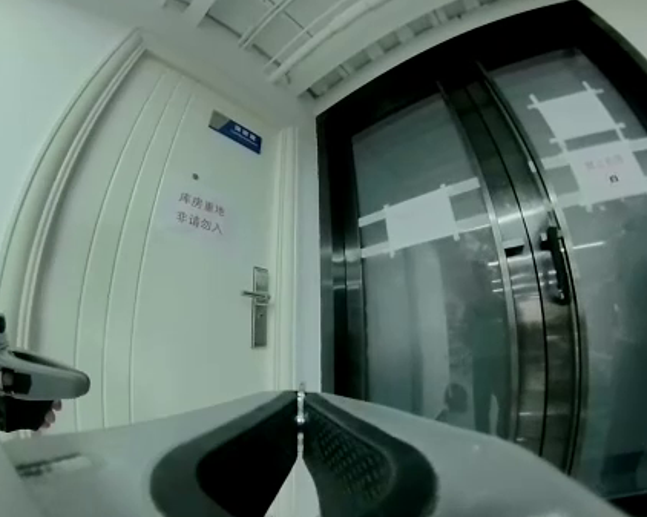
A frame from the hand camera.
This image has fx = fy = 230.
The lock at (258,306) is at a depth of 88.5 cm.
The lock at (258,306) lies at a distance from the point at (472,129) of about 122.2 cm.
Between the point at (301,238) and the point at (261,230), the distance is 21.3 cm.
